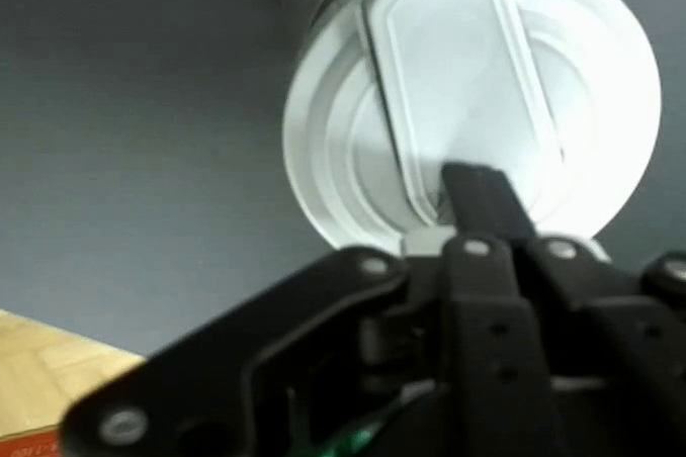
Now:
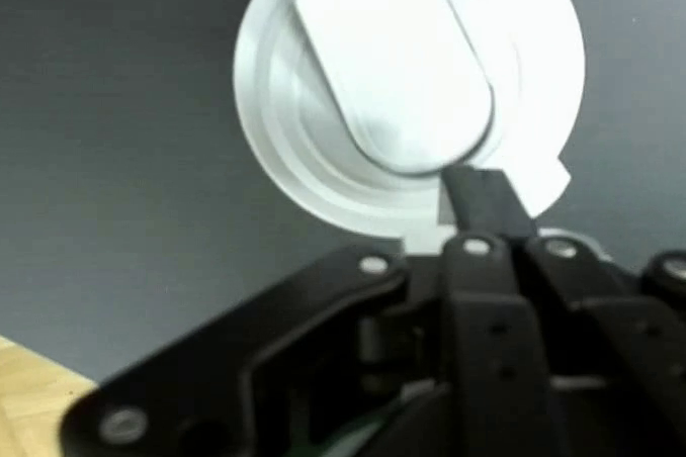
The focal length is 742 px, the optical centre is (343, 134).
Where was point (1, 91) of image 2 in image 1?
[2, 83]
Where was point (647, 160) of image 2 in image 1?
[681, 81]
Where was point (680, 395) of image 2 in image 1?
on the gripper
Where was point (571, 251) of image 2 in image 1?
on the gripper
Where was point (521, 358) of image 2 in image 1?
on the gripper
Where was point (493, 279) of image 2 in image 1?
on the gripper
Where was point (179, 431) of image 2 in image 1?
on the gripper
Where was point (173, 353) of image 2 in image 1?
on the gripper
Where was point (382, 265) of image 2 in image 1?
on the gripper
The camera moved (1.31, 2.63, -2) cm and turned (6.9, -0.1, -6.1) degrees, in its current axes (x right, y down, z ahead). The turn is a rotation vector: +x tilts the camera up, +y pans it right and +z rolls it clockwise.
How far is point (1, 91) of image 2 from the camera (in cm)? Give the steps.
Match in image 1: (2, 83)
Lens distortion: small
Without the rotation = (2, 83) rotated by (-6.9, 0.1, 6.1) degrees = (7, 137)
Parallax in y = 137 - 91 = 46 px
Pixels from centre = 137 - 134 = 3 px
Depth = (focal length · move down - pixels from centre · move ahead) / parallax = (742 · 2.63 - 3 · (-2)) / 46 = (1951.46 - (-6)) / 46 = 1957.46 / 46 = 42.6 cm
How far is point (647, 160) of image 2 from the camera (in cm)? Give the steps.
Match in image 1: (681, 81)
Lens distortion: small
Without the rotation = (681, 81) rotated by (-6.9, 0.1, 6.1) degrees = (682, 207)
Parallax in y = 207 - 160 = 47 px
Pixels from centre = 207 - 134 = 73 px
Depth = (focal length · move down - pixels from centre · move ahead) / parallax = (742 · 2.63 - 73 · (-2)) / 47 = (1951.46 - (-146)) / 47 = 2097.46 / 47 = 44.6 cm
